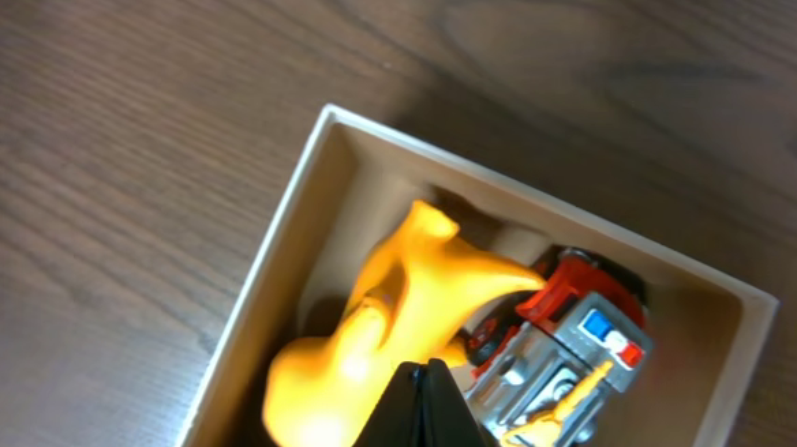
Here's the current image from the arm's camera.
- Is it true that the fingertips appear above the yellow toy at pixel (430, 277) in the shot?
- No.
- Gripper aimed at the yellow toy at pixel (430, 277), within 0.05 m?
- Yes.
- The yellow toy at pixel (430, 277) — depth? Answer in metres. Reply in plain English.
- Looking through the camera, the yellow toy at pixel (430, 277) is about 0.194 m away.
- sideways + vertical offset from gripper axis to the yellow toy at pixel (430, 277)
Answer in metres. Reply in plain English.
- The in-plane displacement from the gripper axis to the yellow toy at pixel (430, 277) amounts to 0.005 m to the right and 0.027 m down.
